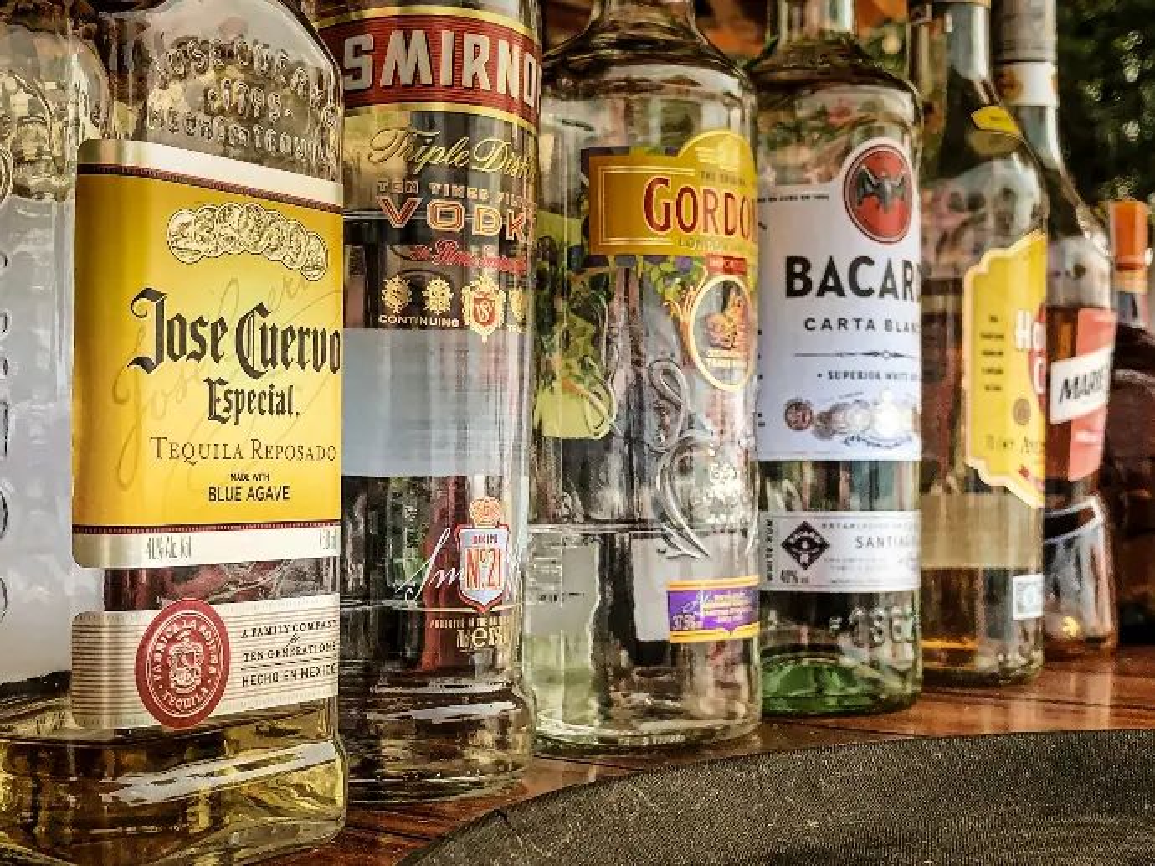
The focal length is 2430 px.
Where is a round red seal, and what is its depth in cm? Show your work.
Position in the image: (183, 664)
Edge pixels: (173, 726), (195, 602)
Apparent size = √((195 - 173)² + (726 - 602)²) = 126 px
True size ≈ 3.1 cm
Depth = focal length · true size / apparent size = 2430 · 3.1 / 126 = 59.8 cm
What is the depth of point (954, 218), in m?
0.927
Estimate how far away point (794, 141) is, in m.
0.844
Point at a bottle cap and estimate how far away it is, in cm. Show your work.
Position in the image: (1130, 233)
Edge pixels: (1129, 201), (1130, 268)
Apparent size = √((1130 - 1129)² + (268 - 201)²) = 67 px
True size ≈ 3.0 cm
Depth = focal length · true size / apparent size = 2430 · 3.0 / 67 = 108.8 cm
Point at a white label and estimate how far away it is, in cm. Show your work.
Position in the image: (841, 314)
Edge pixels: (831, 458), (857, 149)
Apparent size = √((857 - 831)² + (458 - 149)²) = 310 px
True size ≈ 10.5 cm
Depth = focal length · true size / apparent size = 2430 · 10.5 / 310 = 82.3 cm
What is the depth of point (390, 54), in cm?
67.5
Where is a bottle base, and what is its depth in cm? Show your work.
Position in the image: (635, 737)
Edge pixels: (538, 739), (757, 726)
Apparent size = √((757 - 538)² + (739 - 726)²) = 219 px
True size ≈ 6.7 cm
Depth = focal length · true size / apparent size = 2430 · 6.7 / 219 = 74.3 cm
